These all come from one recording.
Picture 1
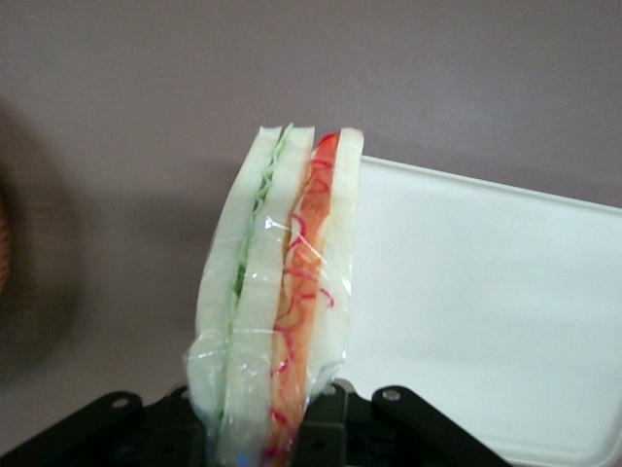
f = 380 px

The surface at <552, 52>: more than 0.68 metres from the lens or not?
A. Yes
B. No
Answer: B
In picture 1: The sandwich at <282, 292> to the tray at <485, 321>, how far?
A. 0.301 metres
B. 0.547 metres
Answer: A
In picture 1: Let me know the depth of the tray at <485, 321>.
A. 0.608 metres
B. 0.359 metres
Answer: B
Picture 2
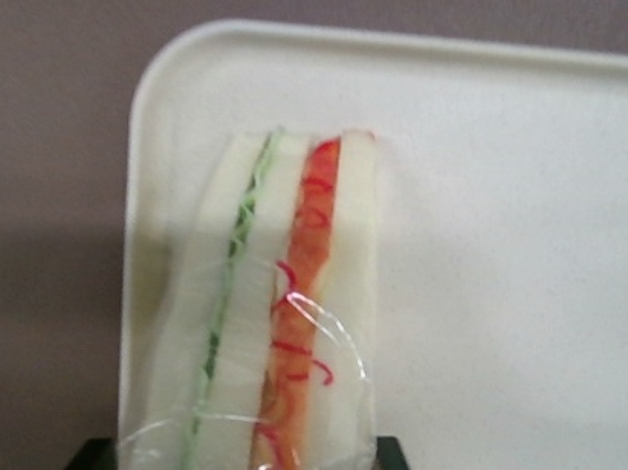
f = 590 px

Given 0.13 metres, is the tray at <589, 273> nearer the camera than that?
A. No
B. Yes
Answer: A
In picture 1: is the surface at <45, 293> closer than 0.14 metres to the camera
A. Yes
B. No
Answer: B
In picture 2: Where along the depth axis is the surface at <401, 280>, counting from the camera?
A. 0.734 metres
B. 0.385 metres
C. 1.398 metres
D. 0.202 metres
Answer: D
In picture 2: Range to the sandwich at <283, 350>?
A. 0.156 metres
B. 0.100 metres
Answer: A
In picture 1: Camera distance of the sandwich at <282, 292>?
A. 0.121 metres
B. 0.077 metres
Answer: A
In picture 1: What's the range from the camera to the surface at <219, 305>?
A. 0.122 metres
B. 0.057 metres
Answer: A
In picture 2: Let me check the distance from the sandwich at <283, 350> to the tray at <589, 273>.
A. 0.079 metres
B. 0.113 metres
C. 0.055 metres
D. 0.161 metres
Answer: B
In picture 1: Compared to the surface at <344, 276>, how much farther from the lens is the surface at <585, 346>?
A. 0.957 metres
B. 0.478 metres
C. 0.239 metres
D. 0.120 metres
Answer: C
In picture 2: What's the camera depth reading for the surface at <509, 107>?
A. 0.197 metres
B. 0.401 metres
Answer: A
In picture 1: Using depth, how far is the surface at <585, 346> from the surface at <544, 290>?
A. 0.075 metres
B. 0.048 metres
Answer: A
